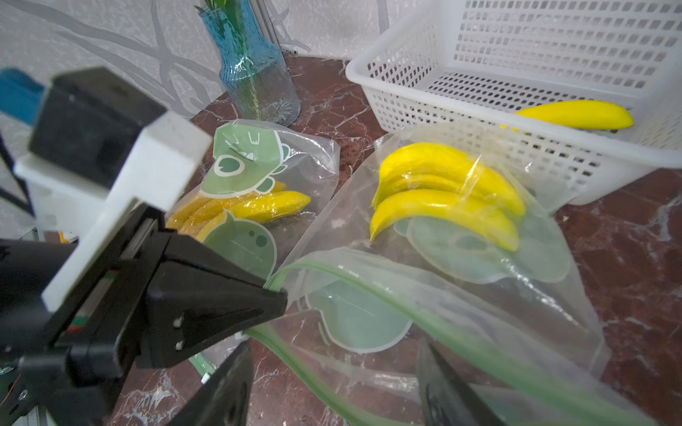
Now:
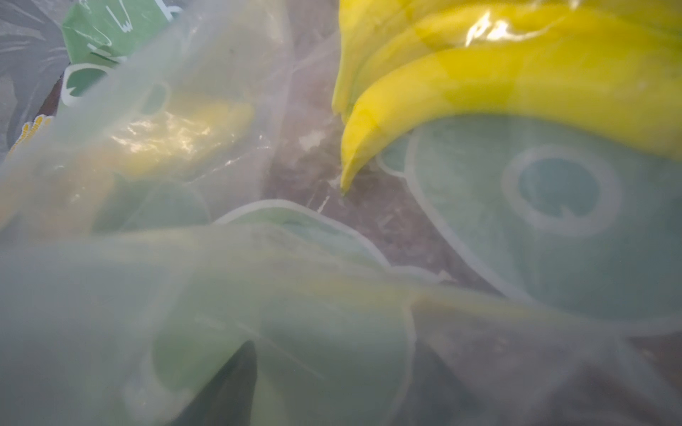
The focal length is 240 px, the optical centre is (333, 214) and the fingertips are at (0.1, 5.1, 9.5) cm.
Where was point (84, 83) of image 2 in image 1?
[227, 166]
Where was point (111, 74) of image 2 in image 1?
[242, 164]
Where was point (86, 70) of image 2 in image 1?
[229, 159]
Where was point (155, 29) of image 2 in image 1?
[270, 148]
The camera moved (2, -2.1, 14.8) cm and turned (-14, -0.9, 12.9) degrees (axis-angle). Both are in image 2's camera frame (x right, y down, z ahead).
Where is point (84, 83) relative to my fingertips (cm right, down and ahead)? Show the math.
Match in image 1: (227, 166)
Lens distortion: small
With the camera's turn undone = (227, 166) rotated by (14, 0.9, -12.9) degrees = (209, 129)
Parallax in x = 209 - 84 = 125 px
Pixels from centre = 209 - 333 = -124 px
Depth = (focal length × move right - pixels from centre × move ahead) / parallax = (240 × 2 - (-124) × 14.8) / 125 = (480 - (-1835.2)) / 125 = 2315.2 / 125 = 18.5 cm
Right of the camera ≈ -19.2 cm
Down from the camera ≈ -9.4 cm
Offset = (right, down, depth) - fingertips = (-19.2, -9.4, 18.5) - (0.1, 5.1, 9.5) = (-19.3, -14.5, 9.0) cm
Between the fingers? no
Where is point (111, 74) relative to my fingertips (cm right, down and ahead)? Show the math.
Match in image 1: (242, 164)
Lens distortion: small
With the camera's turn undone = (242, 164) rotated by (14, 0.9, -12.9) degrees = (223, 123)
Parallax in x = 223 - 111 = 112 px
Pixels from centre = 223 - 333 = -110 px
Depth = (focal length × move right - pixels from centre × move ahead) / parallax = (240 × 2 - (-110) × 14.8) / 112 = (480 - (-1628)) / 112 = 2108 / 112 = 18.8 cm
Right of the camera ≈ -17.4 cm
Down from the camera ≈ -10.3 cm
Offset = (right, down, depth) - fingertips = (-17.4, -10.3, 18.8) - (0.1, 5.1, 9.5) = (-17.5, -15.4, 9.3) cm
Between the fingers? no
